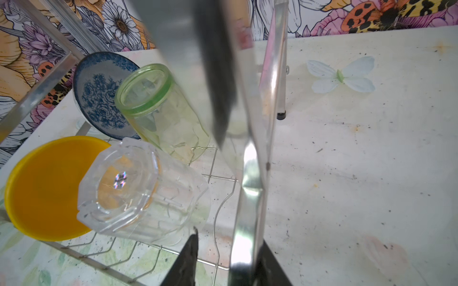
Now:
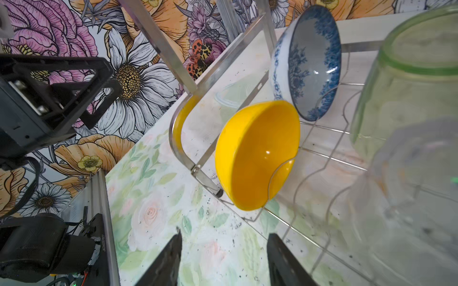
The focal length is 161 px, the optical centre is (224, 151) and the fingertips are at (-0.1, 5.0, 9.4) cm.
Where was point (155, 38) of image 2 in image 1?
out of view
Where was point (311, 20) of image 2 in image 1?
[105, 61]
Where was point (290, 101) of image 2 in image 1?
[95, 132]
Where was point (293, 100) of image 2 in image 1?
[99, 129]
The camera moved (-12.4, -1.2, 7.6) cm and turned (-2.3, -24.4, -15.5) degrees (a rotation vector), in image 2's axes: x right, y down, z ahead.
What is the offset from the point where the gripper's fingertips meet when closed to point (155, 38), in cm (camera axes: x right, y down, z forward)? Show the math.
In image 1: out of view, so can't triangulate
Estimated depth ≈ 15.2 cm
Right of the camera ≈ -6.5 cm
Down from the camera ≈ -10.0 cm
From the fingertips = (right, down, depth) − fingertips = (-6.5, -10.0, 15.2) − (-0.1, 5.0, 9.4) = (-6.4, -15.0, 5.8) cm
If I closed now, would that point be between the fingertips? no
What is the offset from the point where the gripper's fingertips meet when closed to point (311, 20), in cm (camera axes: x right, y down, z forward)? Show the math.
In image 1: (105, 61)
Lens distortion: small
Without the rotation = (105, 61) rotated by (2.3, 24.4, 15.5) degrees = (211, 51)
Disparity in x = 211 − 311 = -100 px
Pixels from centre = 211 − 224 = -13 px
Depth = (focal length × move right − pixels from centre × move ahead) ÷ disparity = (161 × (-12.4) − (-13) × 7.6) ÷ (-100) = (-1996.4 − (-98.8)) ÷ (-100) = -1897.6 ÷ (-100) = 19.0 cm
Right of the camera ≈ 10.3 cm
Down from the camera ≈ -14.6 cm
From the fingertips = (right, down, depth) − fingertips = (10.3, -14.6, 19.0) − (-0.1, 5.0, 9.4) = (10.4, -19.6, 9.6) cm
If I closed now, would that point be between the fingertips? no
